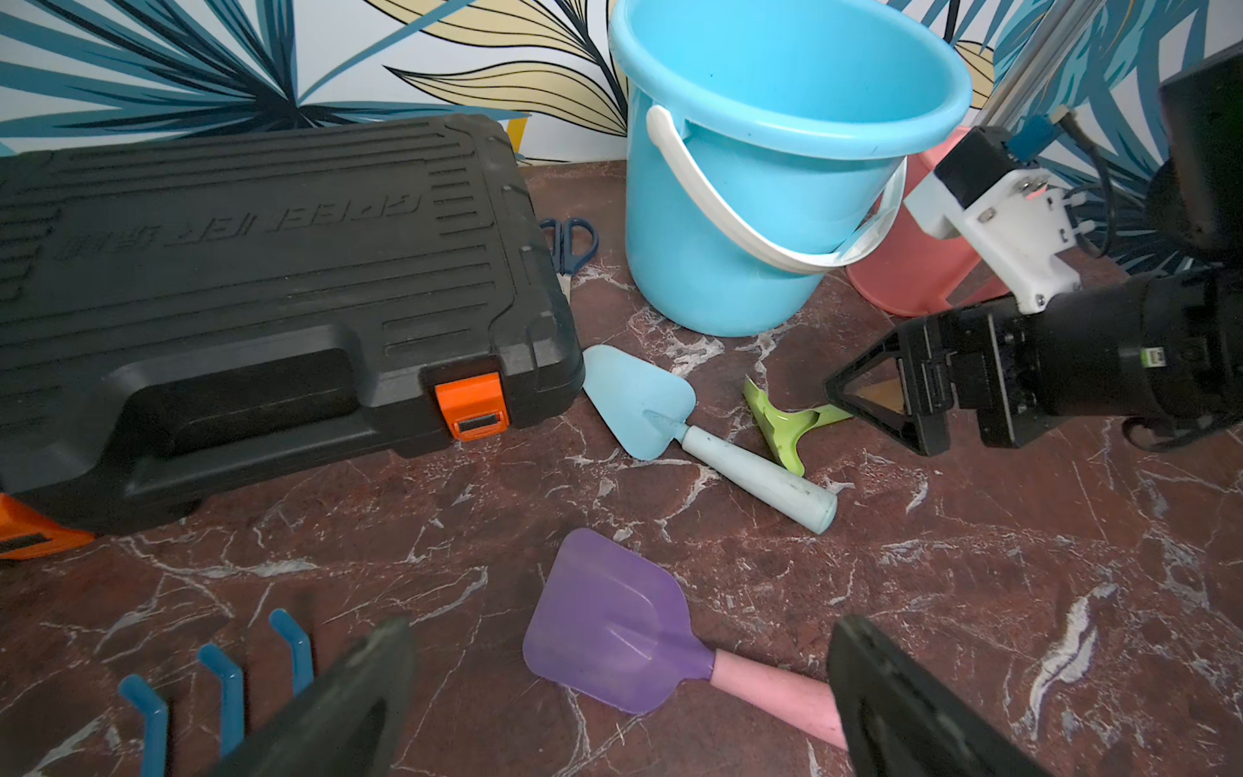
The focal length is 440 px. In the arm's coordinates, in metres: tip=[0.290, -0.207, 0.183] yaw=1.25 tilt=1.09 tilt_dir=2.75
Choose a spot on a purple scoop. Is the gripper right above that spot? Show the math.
Purple scoop: at (610, 640)
Spot straight below the gripper: (581, 682)
Offset right in the image ≈ 0.016 m
Offset up in the image ≈ 0.019 m
Image right, in the arm's axes = (cos(yaw), sin(yaw)) = (cos(1.25), sin(1.25)) = (0.315, 0.949)
Image up, in the arm's axes = (-sin(yaw), cos(yaw)) = (-0.949, 0.315)
Move = offset right × image right + offset up × image up = 0.016 × (0.315, 0.949) + 0.019 × (-0.949, 0.315) = (-0.013, 0.021) m
Target = tip + move = (0.290, -0.207) + (-0.013, 0.021) = (0.277, -0.186) m
Distance to move = √((-0.013)² + 0.021²) = 0.025 m
Lined up (within 0.02 m)? 0.025 ≥ 0.02, so no
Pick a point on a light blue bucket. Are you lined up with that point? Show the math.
Light blue bucket: at (787, 98)
Spot straight below the gripper: (581, 682)
Offset right in the image ≈ 0.146 m
Offset up in the image ≈ 0.377 m
Image right, in the arm's axes = (cos(yaw), sin(yaw)) = (cos(1.25), sin(1.25)) = (0.315, 0.949)
Image up, in the arm's axes = (-sin(yaw), cos(yaw)) = (-0.949, 0.315)
Move = offset right × image right + offset up × image up = 0.146 × (0.315, 0.949) + 0.377 × (-0.949, 0.315) = (-0.312, 0.257) m
Target = tip + move = (0.290, -0.207) + (-0.312, 0.257) = (-0.022, 0.050) m
Distance to move = √((-0.312)² + 0.257²) = 0.404 m
Lined up (within 0.02 m)? 0.404 ≥ 0.02, so no
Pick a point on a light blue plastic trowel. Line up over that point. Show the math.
Light blue plastic trowel: at (641, 397)
Spot straight below the gripper: (581, 682)
Offset right in the image ≈ 0.038 m
Offset up in the image ≈ 0.172 m
Image right, in the arm's axes = (cos(yaw), sin(yaw)) = (cos(1.25), sin(1.25)) = (0.315, 0.949)
Image up, in the arm's axes = (-sin(yaw), cos(yaw)) = (-0.949, 0.315)
Move = offset right × image right + offset up × image up = 0.038 × (0.315, 0.949) + 0.172 × (-0.949, 0.315) = (-0.151, 0.090) m
Target = tip + move = (0.290, -0.207) + (-0.151, 0.090) = (0.139, -0.117) m
Distance to move = √((-0.151)² + 0.090²) = 0.176 m
Already lined up (within 0.02 m)? 0.176 ≥ 0.02, so no
